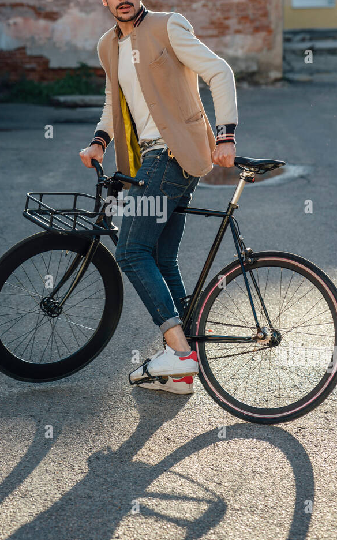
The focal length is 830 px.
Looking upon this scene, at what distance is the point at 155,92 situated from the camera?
3580 millimetres

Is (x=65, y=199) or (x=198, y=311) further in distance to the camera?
(x=65, y=199)

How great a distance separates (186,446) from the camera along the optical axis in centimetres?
343

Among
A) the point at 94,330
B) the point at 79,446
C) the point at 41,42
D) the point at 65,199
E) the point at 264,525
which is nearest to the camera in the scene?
the point at 264,525

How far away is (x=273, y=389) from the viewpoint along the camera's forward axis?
3.78 m

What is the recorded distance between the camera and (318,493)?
10.0 feet

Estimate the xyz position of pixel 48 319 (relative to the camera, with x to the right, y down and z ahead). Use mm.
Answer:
(-583, 242, 3999)

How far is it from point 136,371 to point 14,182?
552 centimetres

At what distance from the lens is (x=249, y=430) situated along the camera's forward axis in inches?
141

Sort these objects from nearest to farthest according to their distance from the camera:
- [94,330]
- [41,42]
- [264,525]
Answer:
[264,525], [94,330], [41,42]

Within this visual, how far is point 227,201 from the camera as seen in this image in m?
8.05

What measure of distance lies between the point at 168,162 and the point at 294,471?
140 centimetres

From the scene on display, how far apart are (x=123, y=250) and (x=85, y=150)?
1.99 ft

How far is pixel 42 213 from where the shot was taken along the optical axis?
3713mm

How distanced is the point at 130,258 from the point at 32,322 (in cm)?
62

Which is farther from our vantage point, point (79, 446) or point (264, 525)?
point (79, 446)

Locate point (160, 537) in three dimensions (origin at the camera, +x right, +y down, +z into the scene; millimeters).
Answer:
(-27, 886, 2780)

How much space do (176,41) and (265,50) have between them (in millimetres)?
15347

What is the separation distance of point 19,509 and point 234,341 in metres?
1.24

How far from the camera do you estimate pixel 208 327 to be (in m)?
3.75

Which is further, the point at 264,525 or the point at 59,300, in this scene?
the point at 59,300

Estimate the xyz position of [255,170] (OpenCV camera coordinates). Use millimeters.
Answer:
(373, -425, 3529)

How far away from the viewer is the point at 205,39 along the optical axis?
59.4ft
